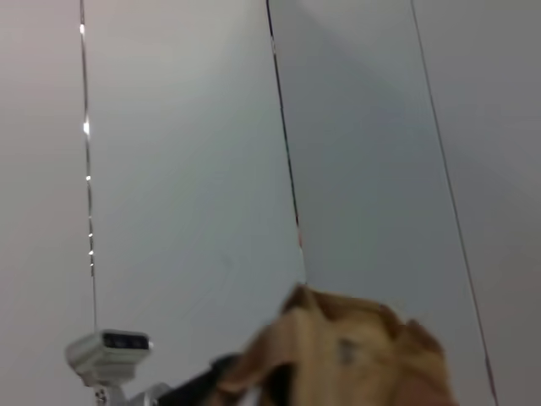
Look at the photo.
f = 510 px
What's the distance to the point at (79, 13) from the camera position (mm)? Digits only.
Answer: 923
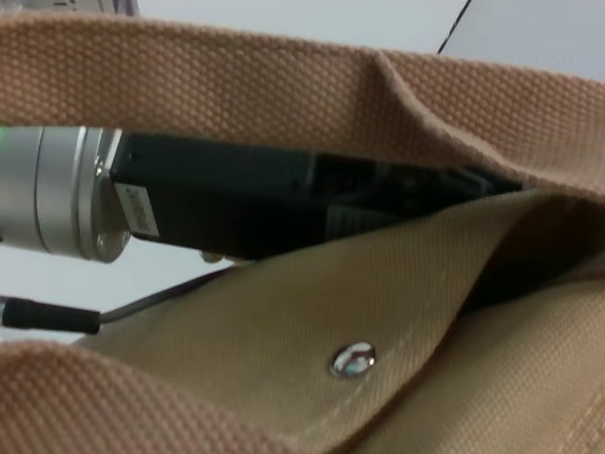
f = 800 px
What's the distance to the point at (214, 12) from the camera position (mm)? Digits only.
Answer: 664
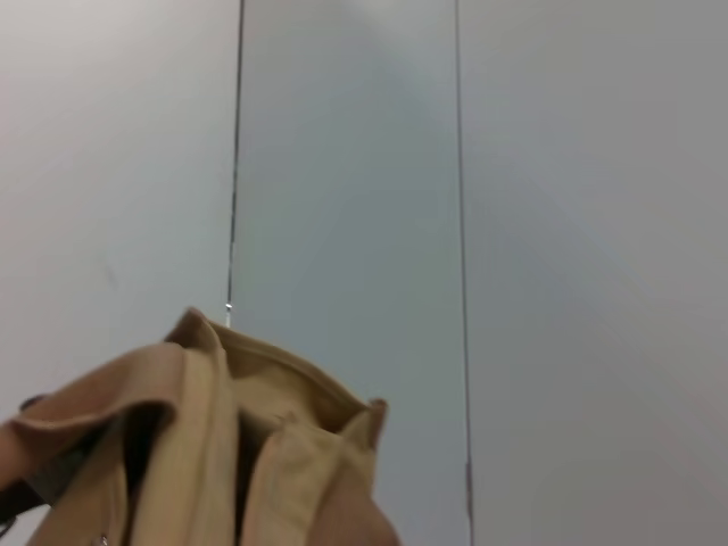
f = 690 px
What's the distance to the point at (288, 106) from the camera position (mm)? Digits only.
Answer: 875
